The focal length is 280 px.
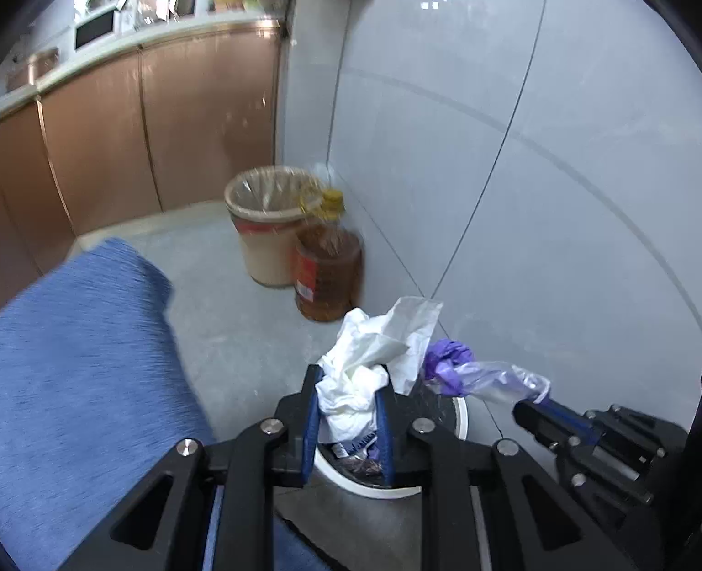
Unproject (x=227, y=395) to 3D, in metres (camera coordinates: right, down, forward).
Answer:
(-0.293, 0.258, 0.584)

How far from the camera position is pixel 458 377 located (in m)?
0.146

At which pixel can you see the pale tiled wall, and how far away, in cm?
(512, 174), 25.6 cm

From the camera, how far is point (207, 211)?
0.969m

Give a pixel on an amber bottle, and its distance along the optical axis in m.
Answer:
[329,275], 0.644 m

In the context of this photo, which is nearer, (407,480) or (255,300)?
(407,480)

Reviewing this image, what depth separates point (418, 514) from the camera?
45.0cm

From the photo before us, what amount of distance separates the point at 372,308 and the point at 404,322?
22.85 inches

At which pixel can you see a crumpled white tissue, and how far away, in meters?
(375, 357), 0.110 meters

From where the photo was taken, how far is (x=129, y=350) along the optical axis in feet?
0.511

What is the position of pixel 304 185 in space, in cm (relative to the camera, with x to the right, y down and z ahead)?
(-13.7, -29.5, 78.7)

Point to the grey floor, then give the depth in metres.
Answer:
[242, 339], 0.693 metres

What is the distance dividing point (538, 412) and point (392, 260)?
45.6cm

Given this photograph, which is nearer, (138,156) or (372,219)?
(372,219)

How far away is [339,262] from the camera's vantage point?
2.051 feet

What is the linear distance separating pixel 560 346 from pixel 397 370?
0.238 metres

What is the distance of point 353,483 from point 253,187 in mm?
753

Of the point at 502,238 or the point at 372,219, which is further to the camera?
the point at 372,219

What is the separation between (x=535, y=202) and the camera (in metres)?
0.236

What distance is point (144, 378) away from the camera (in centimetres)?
14.6

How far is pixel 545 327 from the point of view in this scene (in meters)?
0.248

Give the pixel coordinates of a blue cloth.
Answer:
[78, 357]

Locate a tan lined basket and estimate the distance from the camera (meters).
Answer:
[265,234], 0.648 meters
